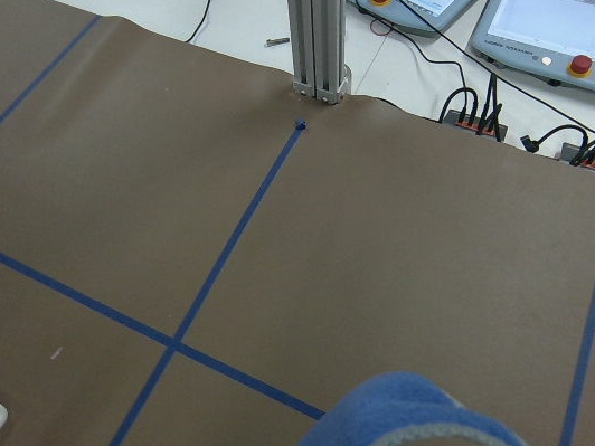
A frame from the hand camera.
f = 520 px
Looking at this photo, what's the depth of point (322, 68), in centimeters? 65.8 centimeters
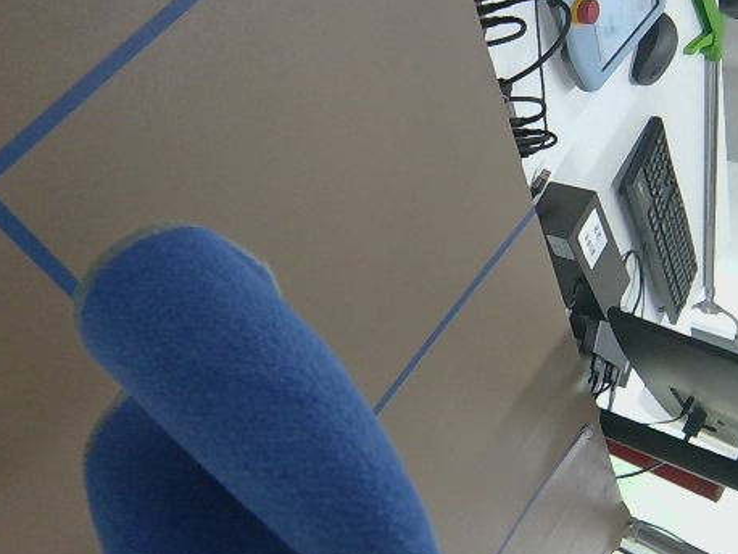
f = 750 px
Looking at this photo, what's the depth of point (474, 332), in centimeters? 78.1 centimeters
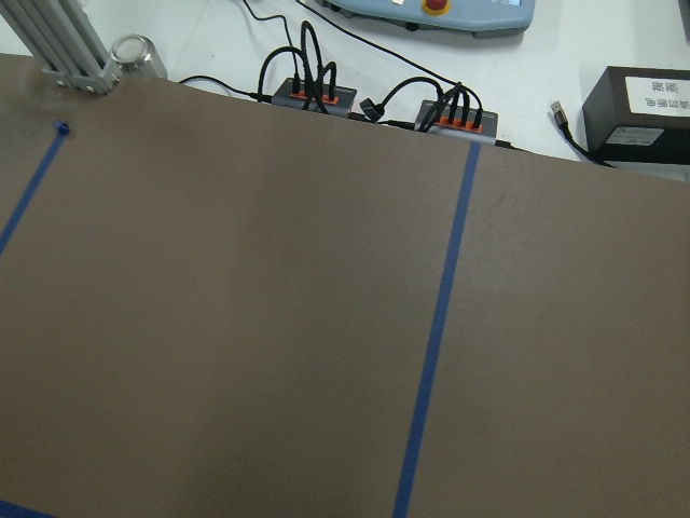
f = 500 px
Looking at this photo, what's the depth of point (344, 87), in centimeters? 61.8 centimeters
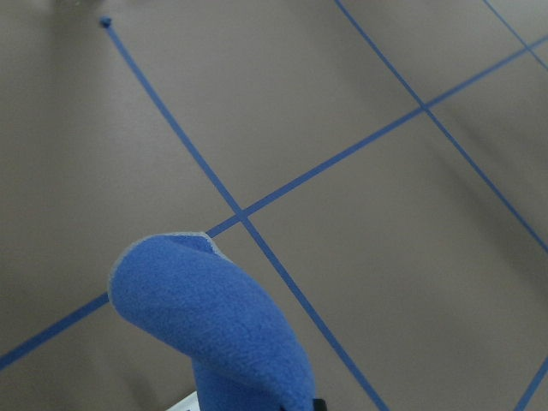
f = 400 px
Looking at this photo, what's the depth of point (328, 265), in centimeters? 49.6 centimeters
